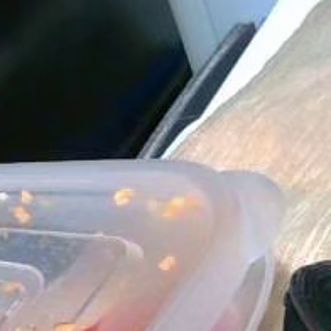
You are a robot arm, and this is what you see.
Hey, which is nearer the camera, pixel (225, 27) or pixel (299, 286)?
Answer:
Pixel (299, 286)
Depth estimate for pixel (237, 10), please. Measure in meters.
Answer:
0.663 m
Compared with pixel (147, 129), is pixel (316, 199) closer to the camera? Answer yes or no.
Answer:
Yes
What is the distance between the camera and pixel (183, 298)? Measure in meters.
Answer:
0.160 m
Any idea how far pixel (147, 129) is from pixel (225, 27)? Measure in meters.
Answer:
0.178 m
